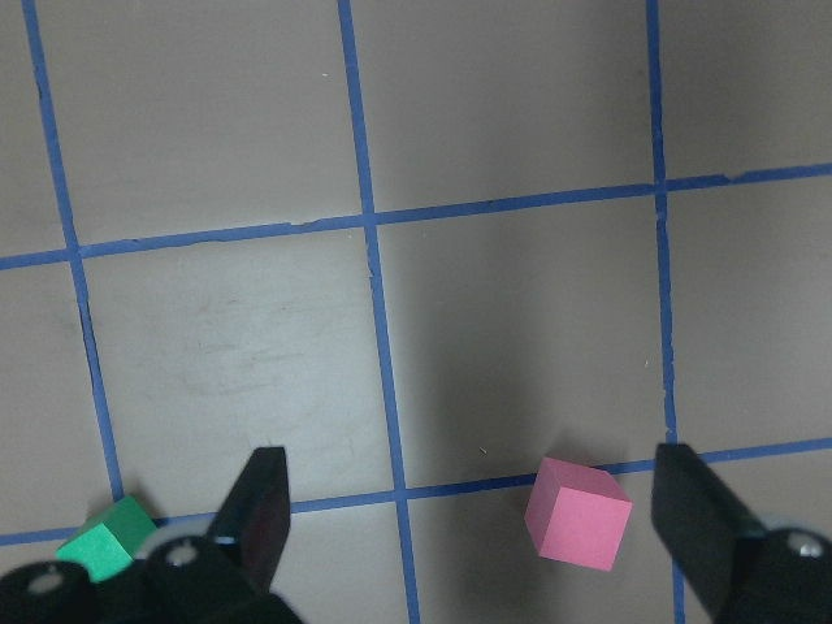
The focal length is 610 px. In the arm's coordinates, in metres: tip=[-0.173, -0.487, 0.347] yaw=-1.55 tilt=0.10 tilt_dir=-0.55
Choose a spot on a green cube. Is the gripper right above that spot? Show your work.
Green cube: pixel (105, 545)
Spot straight below the gripper: (427, 305)
Offset right in the image ≈ -0.255 m
Offset up in the image ≈ -0.179 m
Image right, in the arm's axes = (cos(yaw), sin(yaw)) = (cos(-1.55), sin(-1.55)) = (0.021, -1.000)
Image up, in the arm's axes = (-sin(yaw), cos(yaw)) = (1.000, 0.021)
Move = offset right · image right + offset up · image up = -0.255 · (0.021, -1.000) + (-0.179) · (1.000, 0.021) = (-0.184, 0.251) m
Target = tip + move = (-0.173, -0.487) + (-0.184, 0.251) = (-0.357, -0.236) m
Distance to move = √((-0.184)² + 0.251²) = 0.311 m
Lined up (within 0.02 m)? 0.311 ≥ 0.02, so no
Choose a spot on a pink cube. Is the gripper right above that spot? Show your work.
Pink cube: pixel (579, 507)
Spot straight below the gripper: (427, 305)
Offset right in the image ≈ 0.115 m
Offset up in the image ≈ -0.154 m
Image right, in the arm's axes = (cos(yaw), sin(yaw)) = (cos(-1.55), sin(-1.55)) = (0.021, -1.000)
Image up, in the arm's axes = (-sin(yaw), cos(yaw)) = (1.000, 0.021)
Move = offset right · image right + offset up · image up = 0.115 · (0.021, -1.000) + (-0.154) · (1.000, 0.021) = (-0.152, -0.118) m
Target = tip + move = (-0.173, -0.487) + (-0.152, -0.118) = (-0.325, -0.605) m
Distance to move = √((-0.152)² + (-0.118)²) = 0.192 m
Lined up (within 0.02 m)? 0.192 ≥ 0.02, so no
